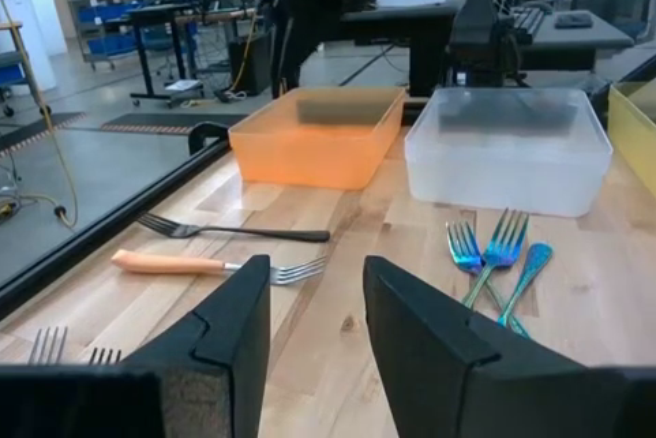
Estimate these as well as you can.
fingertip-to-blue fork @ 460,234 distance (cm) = 35
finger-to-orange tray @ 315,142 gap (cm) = 41
